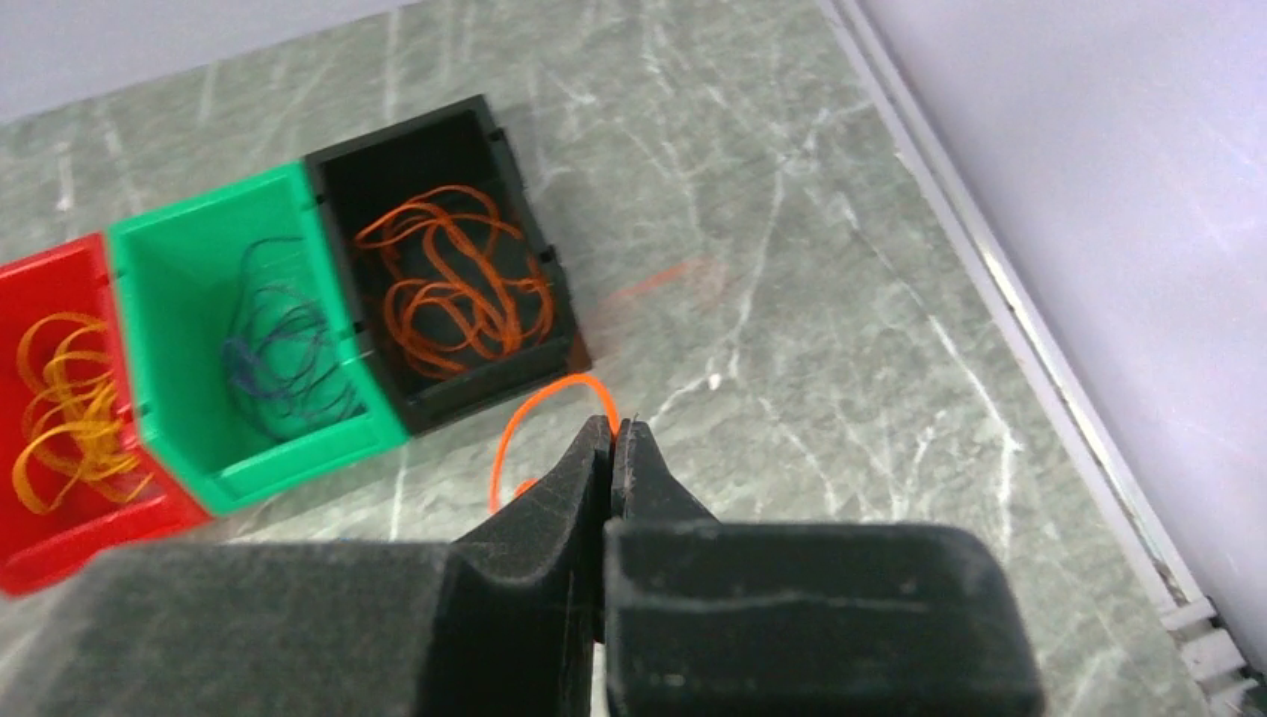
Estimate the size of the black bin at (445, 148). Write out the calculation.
Actual size ≈ 18.3 cm
Edge pixels: (397, 125), (494, 403)
Size in the image = √((494 − 397)² + (403 − 125)²) = 294 px
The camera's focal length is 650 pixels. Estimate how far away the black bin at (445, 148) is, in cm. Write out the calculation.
Depth = focal length × actual size / size in the image = 650 × 18.3 / 294 = 40.5 cm
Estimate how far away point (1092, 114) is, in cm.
38.4
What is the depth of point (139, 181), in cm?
48.6
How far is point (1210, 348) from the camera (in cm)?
36.3
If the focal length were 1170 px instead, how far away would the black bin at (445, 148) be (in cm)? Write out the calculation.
Depth = focal length × actual size / size in the image = 1170 × 18.3 / 294 = 72.8 cm
